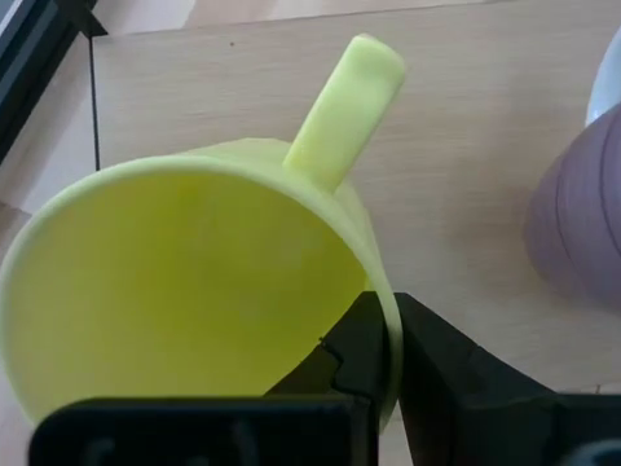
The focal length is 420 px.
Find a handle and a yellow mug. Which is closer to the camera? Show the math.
Handle: pixel (364, 82), depth ≈ 9.1 cm
Yellow mug: pixel (189, 266), depth ≈ 14.6 cm
Compare the depths: 9.1 < 14.6
Answer: handle
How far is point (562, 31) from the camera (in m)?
0.224
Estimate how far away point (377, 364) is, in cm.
6.9
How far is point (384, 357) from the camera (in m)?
0.085
